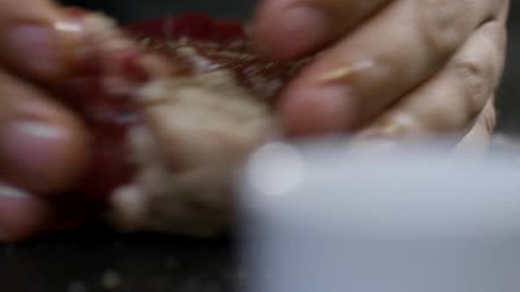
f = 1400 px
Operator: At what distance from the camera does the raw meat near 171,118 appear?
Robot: ~33.4 cm
